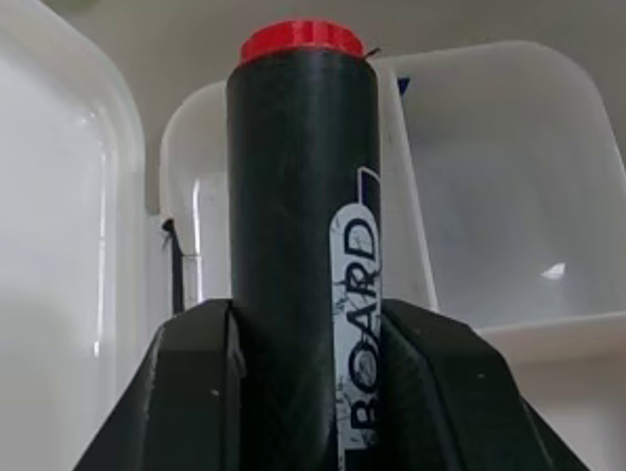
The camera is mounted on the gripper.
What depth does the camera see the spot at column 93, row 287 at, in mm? 173 millimetres
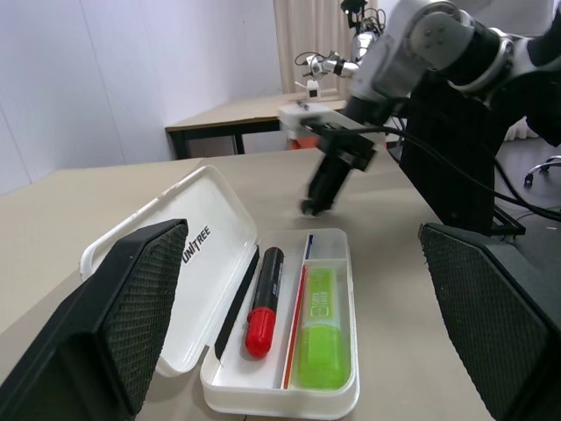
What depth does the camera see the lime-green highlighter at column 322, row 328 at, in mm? 217 millimetres
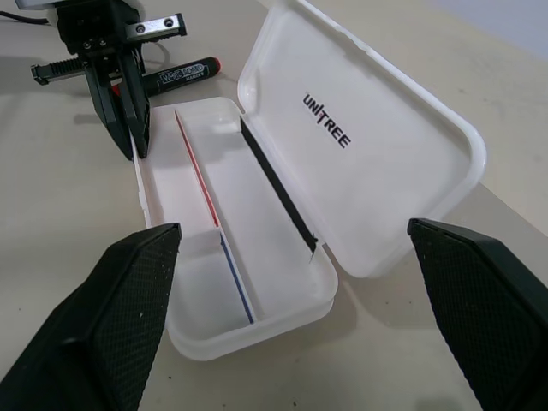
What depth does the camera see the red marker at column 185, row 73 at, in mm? 318 millimetres
